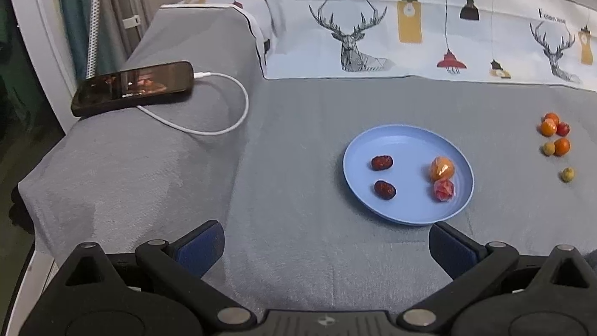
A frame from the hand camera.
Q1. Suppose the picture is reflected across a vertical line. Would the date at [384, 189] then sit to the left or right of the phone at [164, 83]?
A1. left

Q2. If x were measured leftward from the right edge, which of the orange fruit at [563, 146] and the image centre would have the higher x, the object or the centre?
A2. the centre

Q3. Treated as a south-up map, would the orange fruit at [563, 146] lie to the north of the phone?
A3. yes

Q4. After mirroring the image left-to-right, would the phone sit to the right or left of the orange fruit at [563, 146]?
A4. right

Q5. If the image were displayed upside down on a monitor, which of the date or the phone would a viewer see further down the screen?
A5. the phone

